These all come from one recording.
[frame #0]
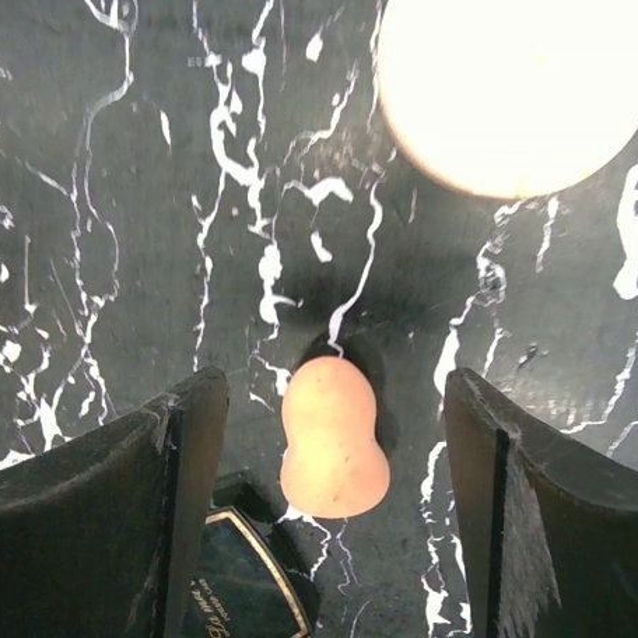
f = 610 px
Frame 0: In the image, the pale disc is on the right.
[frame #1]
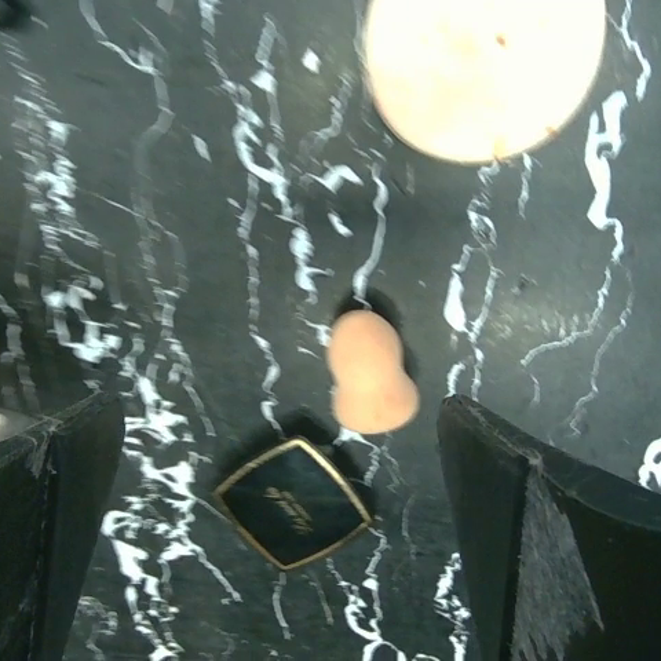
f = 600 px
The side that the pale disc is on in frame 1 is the right.
